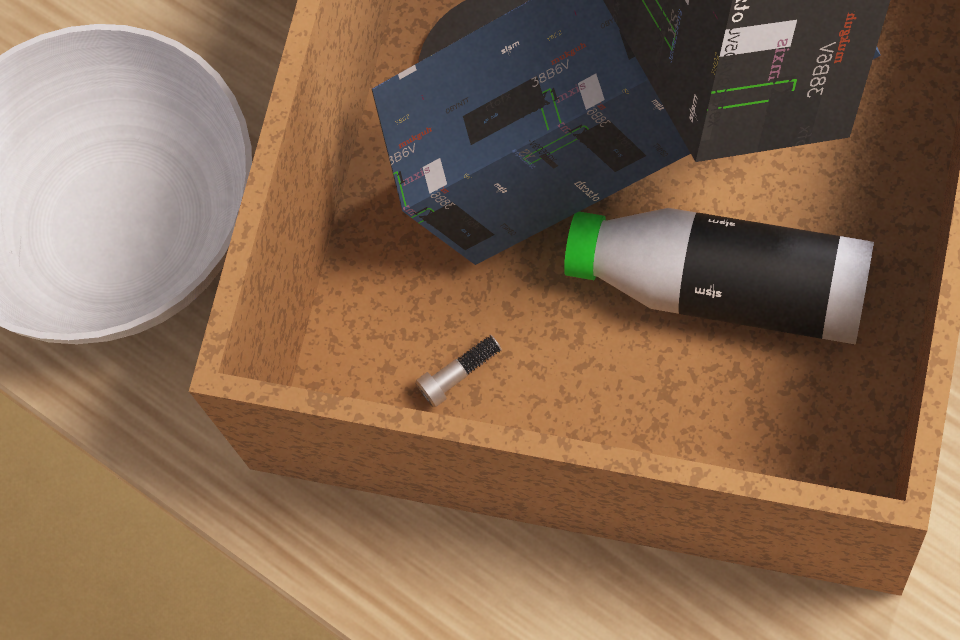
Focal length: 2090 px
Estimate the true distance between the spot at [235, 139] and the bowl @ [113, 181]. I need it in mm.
76
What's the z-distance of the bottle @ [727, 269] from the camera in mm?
922
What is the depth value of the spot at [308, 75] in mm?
910
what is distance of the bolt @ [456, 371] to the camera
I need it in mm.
955
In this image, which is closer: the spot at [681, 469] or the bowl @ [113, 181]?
spot at [681, 469]
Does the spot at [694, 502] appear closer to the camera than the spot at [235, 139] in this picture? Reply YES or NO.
YES
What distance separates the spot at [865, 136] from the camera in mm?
985
